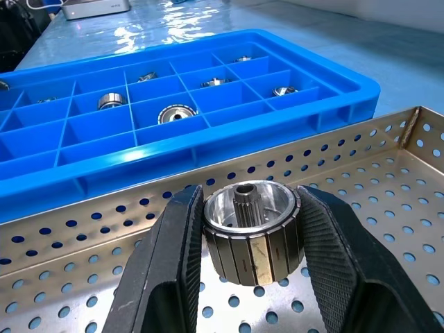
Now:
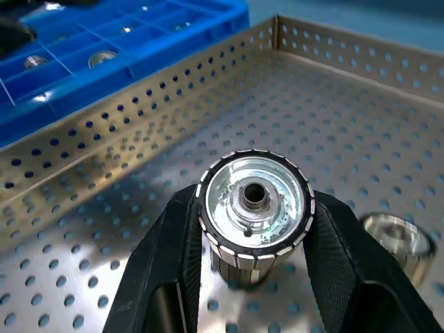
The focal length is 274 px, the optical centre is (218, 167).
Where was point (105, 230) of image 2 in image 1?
out of view
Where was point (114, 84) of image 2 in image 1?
[168, 166]
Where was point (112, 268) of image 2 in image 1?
out of view
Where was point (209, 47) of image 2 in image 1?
[311, 136]
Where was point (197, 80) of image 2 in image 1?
[281, 174]
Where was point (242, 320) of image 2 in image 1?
out of view
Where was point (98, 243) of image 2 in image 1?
out of view
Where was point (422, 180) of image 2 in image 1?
out of view
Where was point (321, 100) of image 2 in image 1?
out of view
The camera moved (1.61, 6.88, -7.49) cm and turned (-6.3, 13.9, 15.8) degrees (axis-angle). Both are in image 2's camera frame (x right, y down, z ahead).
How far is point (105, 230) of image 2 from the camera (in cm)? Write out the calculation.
Match in image 1: out of view, so can't triangulate
Depth ~ 19.0 cm
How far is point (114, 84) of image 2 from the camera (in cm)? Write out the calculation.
Match in image 1: (168, 166)
Lens distortion: small
With the camera's turn undone = (168, 166) rotated by (6.3, -13.9, -15.8) degrees = (93, 159)
Shift in y = 159 - 84 = 75 px
Pixels from centre = 159 - 167 = -8 px
Depth = (focal length * move down - pixels from centre * move ahead) / shift = (274 * 6.88 - (-8) * (-7.49)) / 75 = (1885.12 - 59.92) / 75 = 1825.2 / 75 = 24.3 cm
